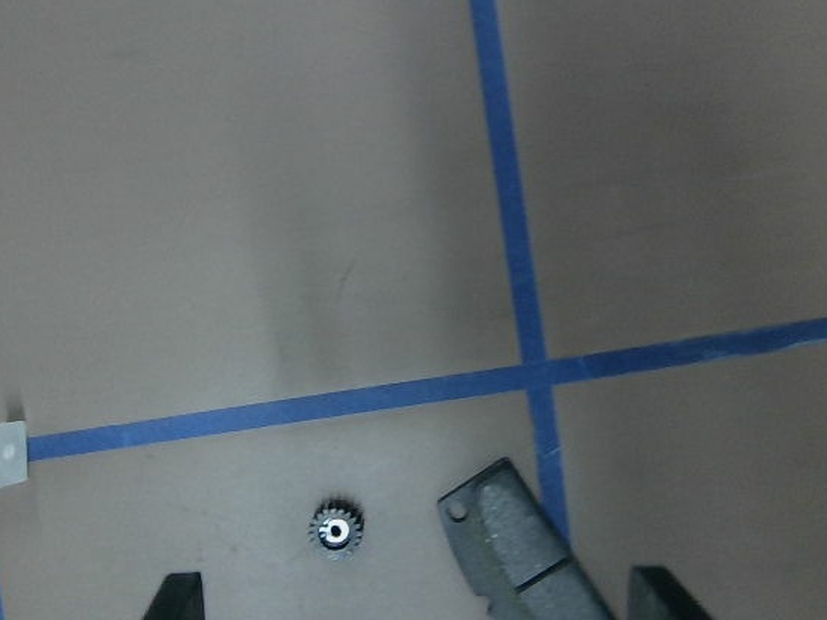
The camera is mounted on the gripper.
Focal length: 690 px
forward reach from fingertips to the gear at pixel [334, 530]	12.2 cm
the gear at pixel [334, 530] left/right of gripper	left
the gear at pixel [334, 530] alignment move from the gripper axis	2.3 cm to the left / 3.7 cm down
